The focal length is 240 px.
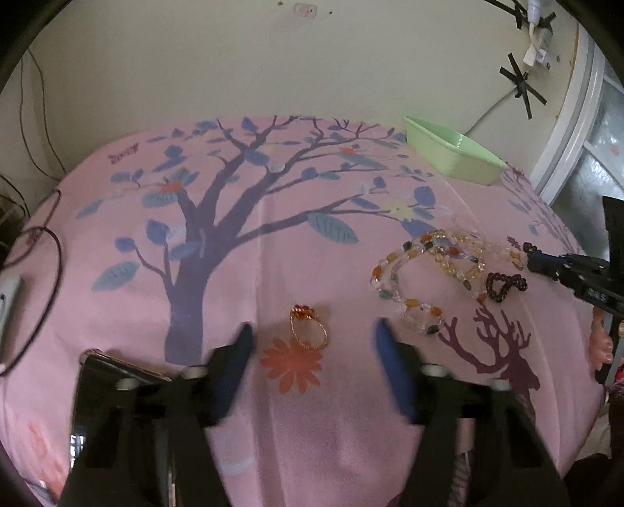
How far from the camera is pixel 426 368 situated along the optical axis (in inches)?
3.03

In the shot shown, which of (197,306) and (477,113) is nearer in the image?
(197,306)

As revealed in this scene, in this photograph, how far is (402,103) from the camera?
356mm

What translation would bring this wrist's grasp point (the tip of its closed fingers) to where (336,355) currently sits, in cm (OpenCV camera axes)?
(1.4, 1.6, -0.3)

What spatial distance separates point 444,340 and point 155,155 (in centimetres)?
39.6

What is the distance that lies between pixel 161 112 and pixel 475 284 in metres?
0.517

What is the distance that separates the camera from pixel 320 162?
0.886 feet

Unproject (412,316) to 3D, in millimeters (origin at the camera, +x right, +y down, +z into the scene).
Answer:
(67, 34, 150)

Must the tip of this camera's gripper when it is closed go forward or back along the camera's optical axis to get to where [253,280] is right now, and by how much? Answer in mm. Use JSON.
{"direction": "forward", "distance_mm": 22}

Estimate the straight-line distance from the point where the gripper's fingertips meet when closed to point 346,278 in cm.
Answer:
4.8

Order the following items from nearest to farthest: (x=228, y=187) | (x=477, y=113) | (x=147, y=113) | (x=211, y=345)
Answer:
(x=211, y=345) → (x=228, y=187) → (x=147, y=113) → (x=477, y=113)

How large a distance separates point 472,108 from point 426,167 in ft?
0.851

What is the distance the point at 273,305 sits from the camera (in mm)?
143

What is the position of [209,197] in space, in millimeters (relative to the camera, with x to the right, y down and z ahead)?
(-96, -64, 203)

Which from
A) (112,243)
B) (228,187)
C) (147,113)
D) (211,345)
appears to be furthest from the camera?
(147,113)

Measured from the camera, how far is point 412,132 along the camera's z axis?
35.3cm

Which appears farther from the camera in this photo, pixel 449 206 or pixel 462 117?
pixel 462 117

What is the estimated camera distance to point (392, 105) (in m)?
0.361

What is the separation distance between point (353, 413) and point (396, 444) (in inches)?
1.26

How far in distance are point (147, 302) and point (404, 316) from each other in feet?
0.563

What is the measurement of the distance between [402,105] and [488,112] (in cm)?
23.5

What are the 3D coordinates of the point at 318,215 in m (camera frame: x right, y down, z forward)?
(0.005, -0.042, 0.201)

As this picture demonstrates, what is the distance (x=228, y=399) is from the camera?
0.075 metres

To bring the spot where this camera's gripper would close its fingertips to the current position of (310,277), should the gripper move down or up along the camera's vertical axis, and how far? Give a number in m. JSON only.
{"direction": "up", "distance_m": 0.027}

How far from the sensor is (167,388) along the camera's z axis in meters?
0.064

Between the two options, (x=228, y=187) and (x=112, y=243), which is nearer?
(x=112, y=243)

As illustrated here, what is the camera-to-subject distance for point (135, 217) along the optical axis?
0.576 feet
